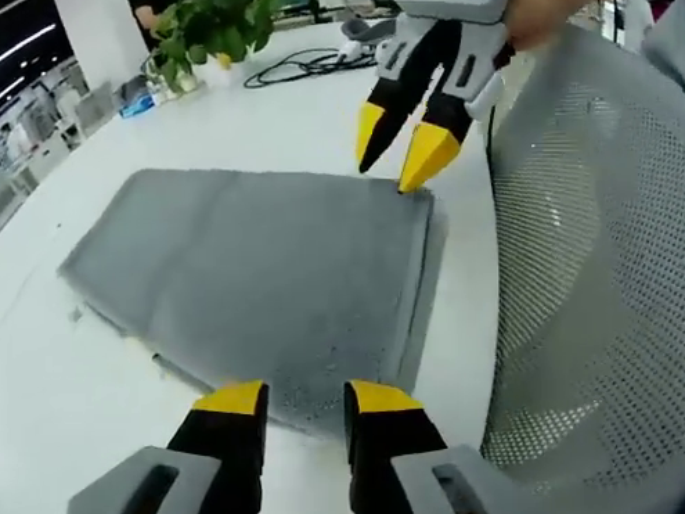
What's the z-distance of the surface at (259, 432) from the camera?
From the viewpoint of this photo, the surface at (259, 432) is 7.7 centimetres away.
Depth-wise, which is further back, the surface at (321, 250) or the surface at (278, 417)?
In terms of distance to the camera, between the surface at (321, 250) and the surface at (278, 417) the larger belongs to the surface at (321, 250).
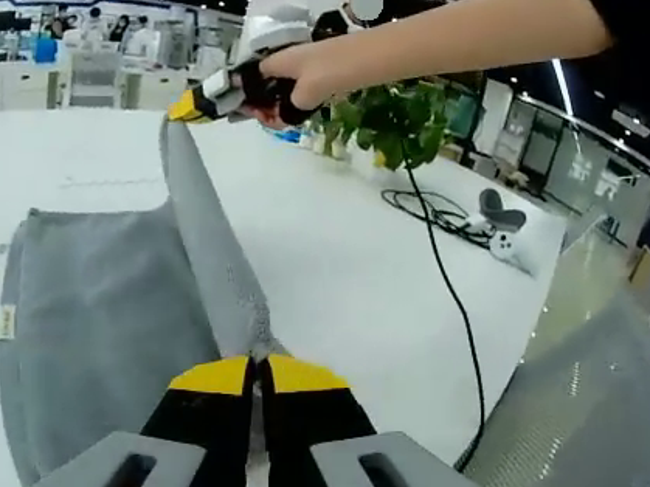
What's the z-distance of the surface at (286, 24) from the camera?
From the viewpoint of this photo, the surface at (286, 24) is 28.6 centimetres away.
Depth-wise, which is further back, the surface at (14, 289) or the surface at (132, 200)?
In terms of distance to the camera, between the surface at (14, 289) and the surface at (132, 200) the larger belongs to the surface at (132, 200).
